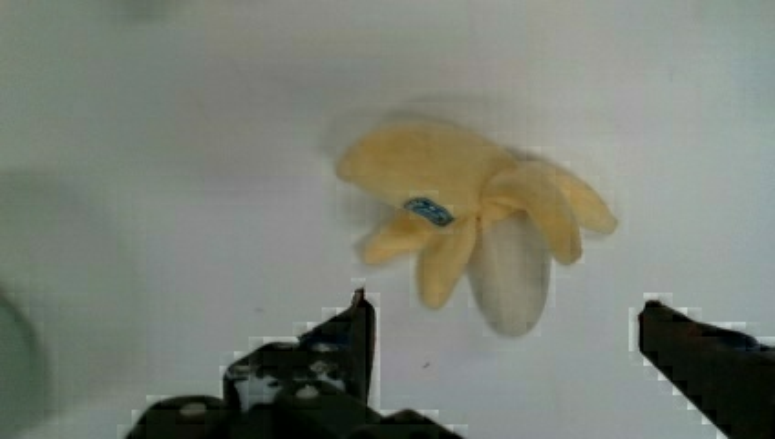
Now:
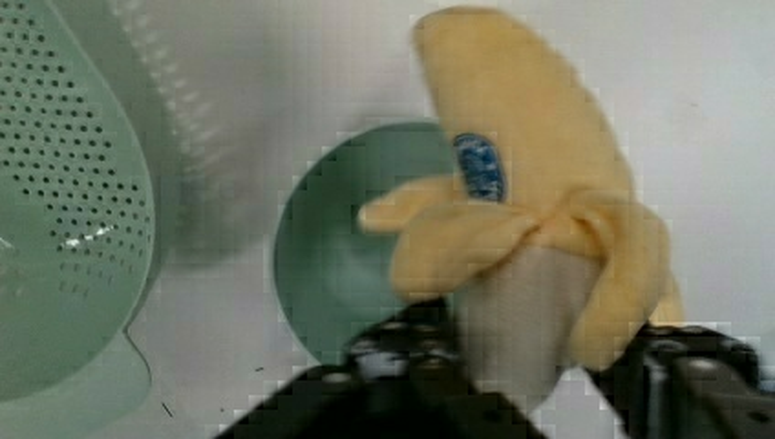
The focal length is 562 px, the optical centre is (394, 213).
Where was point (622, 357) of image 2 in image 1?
on the gripper
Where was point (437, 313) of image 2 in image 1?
moved
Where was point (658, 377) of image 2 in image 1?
on the gripper
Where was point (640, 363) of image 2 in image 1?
on the gripper
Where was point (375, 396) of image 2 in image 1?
on the gripper
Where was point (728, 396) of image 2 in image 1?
on the gripper
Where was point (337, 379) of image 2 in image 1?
on the gripper
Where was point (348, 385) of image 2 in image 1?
on the gripper
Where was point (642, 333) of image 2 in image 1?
on the gripper
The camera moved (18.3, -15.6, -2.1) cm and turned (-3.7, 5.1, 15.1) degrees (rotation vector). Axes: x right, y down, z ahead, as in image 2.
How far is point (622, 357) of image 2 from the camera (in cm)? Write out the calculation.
Same point in image 1: it moves with the camera, so can't triangulate
Depth by eye: about 14.2 cm
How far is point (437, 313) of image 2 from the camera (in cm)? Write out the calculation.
Same point in image 1: it moved, so can't triangulate
Depth by eye: about 14.0 cm
